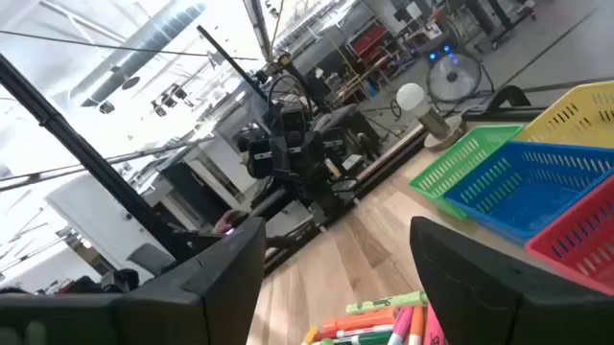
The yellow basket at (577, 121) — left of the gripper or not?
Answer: no
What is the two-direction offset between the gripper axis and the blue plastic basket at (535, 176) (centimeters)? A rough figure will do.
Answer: The gripper should go 27 cm right and 8 cm down.
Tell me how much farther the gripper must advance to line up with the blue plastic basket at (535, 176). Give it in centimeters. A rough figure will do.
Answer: 27 cm forward.
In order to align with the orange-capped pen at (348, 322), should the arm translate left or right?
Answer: My answer: right.
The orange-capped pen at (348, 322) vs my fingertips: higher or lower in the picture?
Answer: In the picture, the orange-capped pen at (348, 322) appears lower than the fingertips.
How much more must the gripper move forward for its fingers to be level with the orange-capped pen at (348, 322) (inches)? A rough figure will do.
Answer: 9 in along the approach axis.
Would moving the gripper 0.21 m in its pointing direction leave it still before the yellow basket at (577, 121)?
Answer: yes
